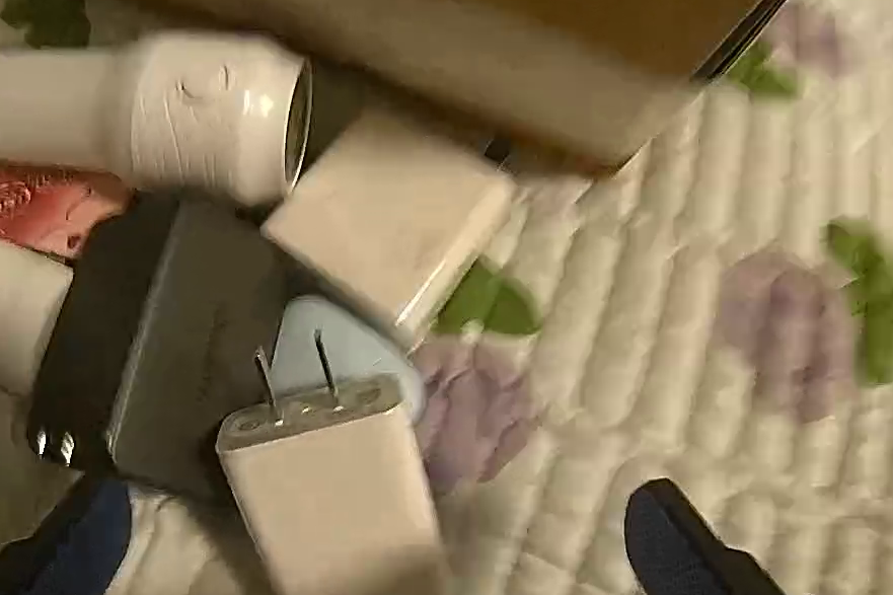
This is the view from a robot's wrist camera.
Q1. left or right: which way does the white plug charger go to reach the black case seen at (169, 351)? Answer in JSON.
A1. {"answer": "left"}

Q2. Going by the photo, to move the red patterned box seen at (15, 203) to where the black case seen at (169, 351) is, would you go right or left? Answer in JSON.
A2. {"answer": "right"}

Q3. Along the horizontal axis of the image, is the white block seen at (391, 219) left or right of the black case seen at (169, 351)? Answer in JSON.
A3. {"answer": "right"}

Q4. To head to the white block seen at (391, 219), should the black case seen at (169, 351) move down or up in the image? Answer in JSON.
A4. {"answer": "up"}

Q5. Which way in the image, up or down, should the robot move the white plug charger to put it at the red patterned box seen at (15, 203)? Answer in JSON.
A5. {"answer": "up"}

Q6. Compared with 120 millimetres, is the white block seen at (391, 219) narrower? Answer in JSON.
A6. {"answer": true}

